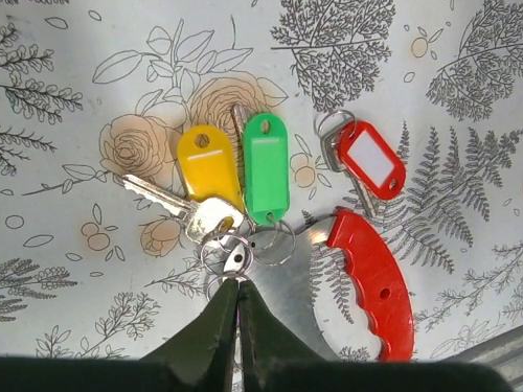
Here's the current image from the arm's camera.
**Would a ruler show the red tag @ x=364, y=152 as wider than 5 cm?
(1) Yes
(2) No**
2

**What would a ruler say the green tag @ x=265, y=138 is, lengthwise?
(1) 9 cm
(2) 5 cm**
2

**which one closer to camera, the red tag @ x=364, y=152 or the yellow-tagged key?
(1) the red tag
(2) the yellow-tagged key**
2

